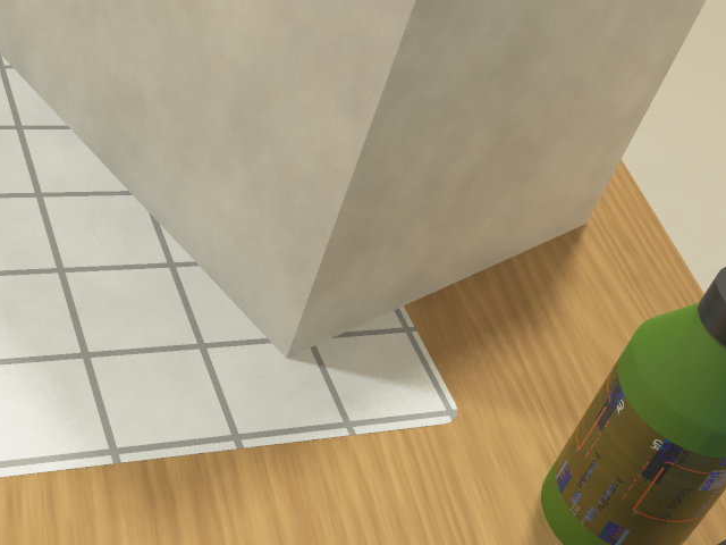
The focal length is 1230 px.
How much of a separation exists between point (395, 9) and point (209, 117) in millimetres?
113

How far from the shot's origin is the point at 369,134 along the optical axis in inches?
16.27

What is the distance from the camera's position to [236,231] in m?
0.482

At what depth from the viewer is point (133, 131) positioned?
1.684 feet

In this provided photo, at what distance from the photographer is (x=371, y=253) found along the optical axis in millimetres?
473

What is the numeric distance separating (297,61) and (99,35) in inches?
4.86

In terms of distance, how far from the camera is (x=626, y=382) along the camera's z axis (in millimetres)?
416

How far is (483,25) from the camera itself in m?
0.417

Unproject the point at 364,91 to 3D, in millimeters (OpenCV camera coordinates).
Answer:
(1, -60, 407)

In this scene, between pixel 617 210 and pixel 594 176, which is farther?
pixel 617 210

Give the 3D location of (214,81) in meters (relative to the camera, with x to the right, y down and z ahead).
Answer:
(-0.056, -0.072, 0.463)

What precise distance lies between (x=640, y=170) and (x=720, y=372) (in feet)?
5.196

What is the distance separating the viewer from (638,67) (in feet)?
1.734

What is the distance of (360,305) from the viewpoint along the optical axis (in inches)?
19.57

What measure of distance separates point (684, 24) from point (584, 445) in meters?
0.201

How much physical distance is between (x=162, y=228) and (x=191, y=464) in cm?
12.4

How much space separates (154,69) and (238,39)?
5.8 cm

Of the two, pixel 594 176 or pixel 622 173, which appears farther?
pixel 622 173

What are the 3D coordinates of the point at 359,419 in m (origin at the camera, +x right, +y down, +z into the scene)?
(-0.002, 0.056, 0.470)

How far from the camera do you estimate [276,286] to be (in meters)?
0.474
